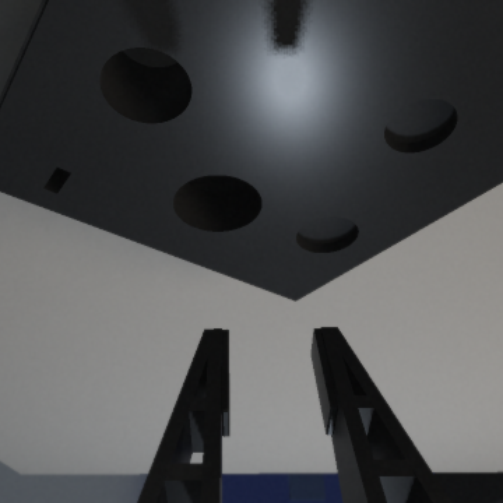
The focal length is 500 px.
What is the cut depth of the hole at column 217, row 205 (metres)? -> 0.019 meters
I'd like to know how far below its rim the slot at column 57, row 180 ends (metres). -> 0.008 meters
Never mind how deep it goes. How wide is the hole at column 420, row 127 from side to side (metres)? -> 0.020 meters
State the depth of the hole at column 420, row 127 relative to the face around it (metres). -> 0.004 meters
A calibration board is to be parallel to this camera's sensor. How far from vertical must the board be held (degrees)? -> 34°
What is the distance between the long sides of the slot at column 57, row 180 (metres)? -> 0.005 meters
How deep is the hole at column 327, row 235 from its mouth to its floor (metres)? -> 0.005 meters
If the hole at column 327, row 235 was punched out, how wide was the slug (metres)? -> 0.023 meters
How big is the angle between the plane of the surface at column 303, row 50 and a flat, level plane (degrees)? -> 0°
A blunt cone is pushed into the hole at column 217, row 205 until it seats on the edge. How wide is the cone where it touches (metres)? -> 0.030 meters
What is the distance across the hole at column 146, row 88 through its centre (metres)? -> 0.024 meters
